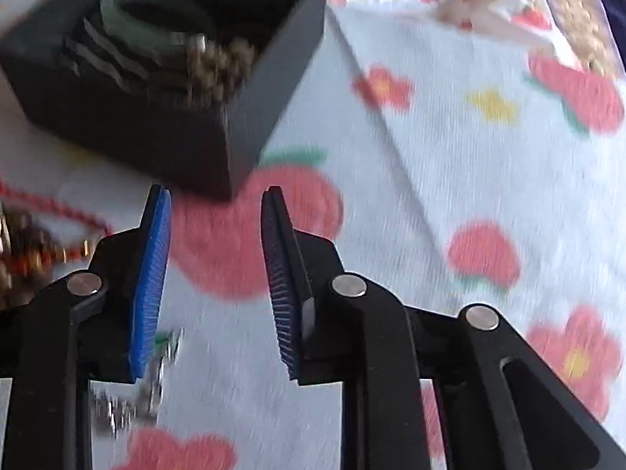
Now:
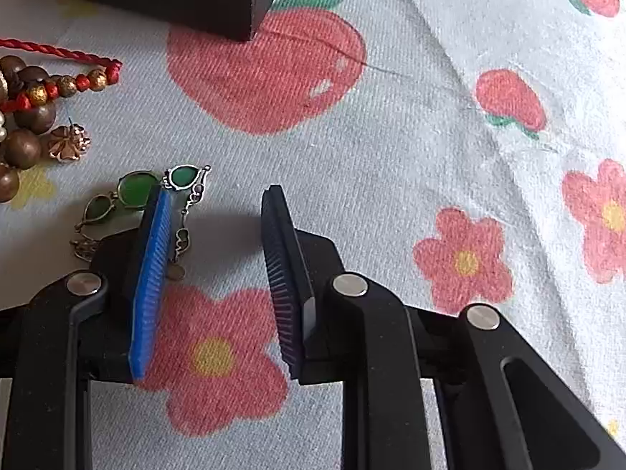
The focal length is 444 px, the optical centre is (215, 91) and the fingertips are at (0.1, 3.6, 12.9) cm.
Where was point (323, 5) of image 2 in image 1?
[308, 161]
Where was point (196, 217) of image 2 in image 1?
[170, 376]
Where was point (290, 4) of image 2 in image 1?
[275, 161]
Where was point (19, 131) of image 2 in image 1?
[23, 286]
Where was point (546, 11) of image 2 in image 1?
[540, 141]
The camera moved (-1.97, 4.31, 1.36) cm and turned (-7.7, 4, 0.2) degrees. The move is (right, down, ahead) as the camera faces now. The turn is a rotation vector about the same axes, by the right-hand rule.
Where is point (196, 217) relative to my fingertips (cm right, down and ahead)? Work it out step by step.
In image 1: (170, 376)
Lens distortion: too large to triangulate
Depth ≈ 13.0 cm
Right of the camera = (x − centre x) × depth / focal length = (196 − 215) × 13.0 / 444 = -0.6 cm
Down from the camera = (y − centre y) × depth / focal length = (217 − 91) × 13.0 / 444 = 3.7 cm
Offset = (right, down, depth) − fingertips = (-0.6, 3.7, 13.0) − (0.1, 3.6, 12.9) = (-0.7, 0.1, 0.1) cm
Between the fingers? yes
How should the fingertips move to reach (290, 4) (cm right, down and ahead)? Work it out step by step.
In image 1: (275, 161)
Lens distortion: small
Corrected for the turn = (275, 161) rotated by (7.7, -4, -0.2) degrees = (243, 100)
Parallax in y = 100 − 4 = 96 px
Pixels from centre = 100 − 91 = 9 px
Depth = (focal length × move down − pixels from centre × move ahead) / parallax = (444 × 4.31 − 9 × 1.36) / 96 = (1913.64 − 12.24) / 96 = 1901.4 / 96 = 19.8 cm
Right of the camera = (x − centre x) × depth / focal length = (290 − 215) × 19.8 / 444 = 3.3 cm
Down from the camera = (y − centre y) × depth / focal length = (4 − 91) × 19.8 / 444 = -3.9 cm
Offset = (right, down, depth) − fingertips = (3.3, -3.9, 19.8) − (0.1, 3.6, 12.9) = (3.2, -7.5, 6.9) cm
Between the fingers? no
